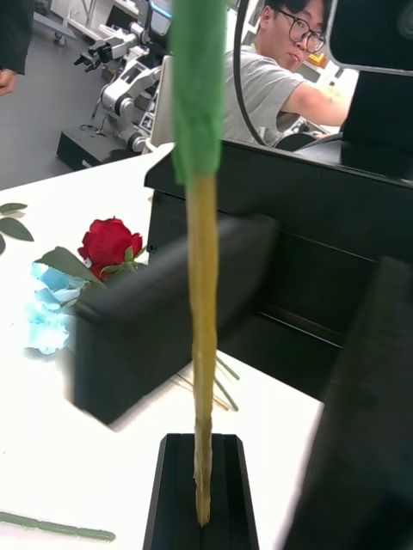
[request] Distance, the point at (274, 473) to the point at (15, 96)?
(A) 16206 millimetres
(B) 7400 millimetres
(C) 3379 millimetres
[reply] (C)
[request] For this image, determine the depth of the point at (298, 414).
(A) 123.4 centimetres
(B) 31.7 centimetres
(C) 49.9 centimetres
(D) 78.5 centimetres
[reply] (C)
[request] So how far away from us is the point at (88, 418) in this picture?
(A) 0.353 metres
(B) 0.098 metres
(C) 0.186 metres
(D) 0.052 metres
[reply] (A)
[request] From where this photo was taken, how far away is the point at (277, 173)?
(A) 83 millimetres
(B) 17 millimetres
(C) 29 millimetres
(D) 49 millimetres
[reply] (A)
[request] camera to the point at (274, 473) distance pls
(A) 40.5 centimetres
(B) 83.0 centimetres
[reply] (A)
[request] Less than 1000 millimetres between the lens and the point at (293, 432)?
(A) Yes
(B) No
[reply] (A)
